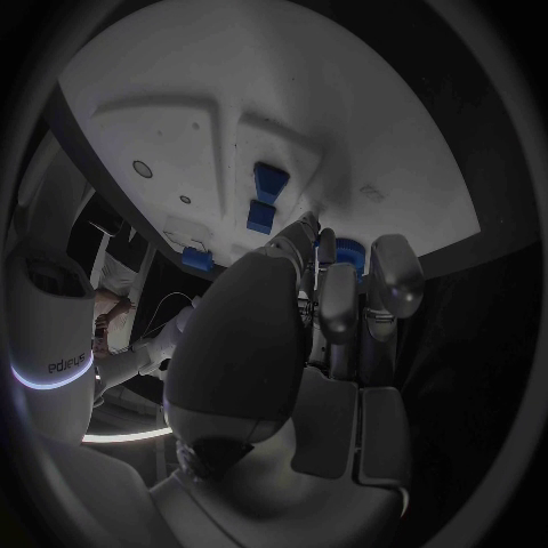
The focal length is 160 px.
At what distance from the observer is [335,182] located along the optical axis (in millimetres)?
100

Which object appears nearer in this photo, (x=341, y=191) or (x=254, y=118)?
(x=254, y=118)

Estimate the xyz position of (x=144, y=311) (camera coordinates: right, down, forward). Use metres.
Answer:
(-1.424, 0.316, 1.309)

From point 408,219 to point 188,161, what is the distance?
184 millimetres

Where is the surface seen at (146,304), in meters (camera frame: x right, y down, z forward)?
(-1.421, 0.261, 1.349)

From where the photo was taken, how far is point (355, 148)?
74mm

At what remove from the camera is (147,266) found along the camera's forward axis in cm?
141.3

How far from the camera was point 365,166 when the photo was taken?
0.265ft

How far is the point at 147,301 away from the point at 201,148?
189.4 centimetres

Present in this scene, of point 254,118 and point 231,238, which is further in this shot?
point 231,238

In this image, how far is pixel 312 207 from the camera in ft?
0.427

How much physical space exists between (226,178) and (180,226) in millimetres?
124

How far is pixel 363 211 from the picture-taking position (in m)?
0.116

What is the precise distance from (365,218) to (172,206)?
8.06 inches

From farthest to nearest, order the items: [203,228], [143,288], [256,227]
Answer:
[143,288] → [203,228] → [256,227]

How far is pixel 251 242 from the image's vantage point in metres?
0.223

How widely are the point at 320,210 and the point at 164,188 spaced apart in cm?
15.4

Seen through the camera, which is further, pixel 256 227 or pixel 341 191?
pixel 256 227

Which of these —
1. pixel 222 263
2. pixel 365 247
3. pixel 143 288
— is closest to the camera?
pixel 365 247

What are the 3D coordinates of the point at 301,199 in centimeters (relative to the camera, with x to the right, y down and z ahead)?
(2.2, -5.1, 12.5)

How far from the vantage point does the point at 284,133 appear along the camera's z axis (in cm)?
7.4

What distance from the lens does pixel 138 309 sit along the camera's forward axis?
128.2cm

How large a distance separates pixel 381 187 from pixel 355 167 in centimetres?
2.5
